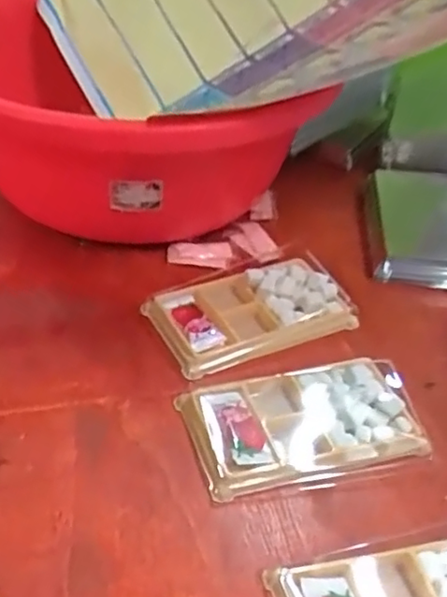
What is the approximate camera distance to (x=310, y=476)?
0.33 meters

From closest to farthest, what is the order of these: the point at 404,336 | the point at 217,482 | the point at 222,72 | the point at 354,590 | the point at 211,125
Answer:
the point at 354,590 → the point at 217,482 → the point at 211,125 → the point at 404,336 → the point at 222,72

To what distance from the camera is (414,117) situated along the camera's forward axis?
656mm

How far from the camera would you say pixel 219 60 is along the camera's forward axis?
1.754 feet

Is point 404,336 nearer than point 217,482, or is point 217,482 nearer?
point 217,482

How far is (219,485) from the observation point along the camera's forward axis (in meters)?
0.32

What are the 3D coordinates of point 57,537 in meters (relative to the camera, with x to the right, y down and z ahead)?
(-0.089, 0.128, 0.294)

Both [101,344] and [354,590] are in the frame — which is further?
[101,344]

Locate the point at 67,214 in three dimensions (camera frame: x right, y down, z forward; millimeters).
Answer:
(-116, -58, 451)

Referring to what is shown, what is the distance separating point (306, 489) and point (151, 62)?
0.40 meters

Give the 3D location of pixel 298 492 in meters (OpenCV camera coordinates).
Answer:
(0.043, 0.110, 0.328)

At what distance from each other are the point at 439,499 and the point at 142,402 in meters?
0.18

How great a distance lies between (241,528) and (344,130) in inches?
16.57

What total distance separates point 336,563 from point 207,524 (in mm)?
70

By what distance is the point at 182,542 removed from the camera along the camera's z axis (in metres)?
0.30

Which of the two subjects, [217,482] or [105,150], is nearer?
[217,482]

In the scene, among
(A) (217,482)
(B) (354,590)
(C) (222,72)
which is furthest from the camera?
(C) (222,72)

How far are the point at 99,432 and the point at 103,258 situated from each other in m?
0.17

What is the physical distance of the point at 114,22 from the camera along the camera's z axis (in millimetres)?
566

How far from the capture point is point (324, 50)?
0.48 metres

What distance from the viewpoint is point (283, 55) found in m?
0.51

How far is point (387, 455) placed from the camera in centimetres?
34.7

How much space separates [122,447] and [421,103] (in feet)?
1.54
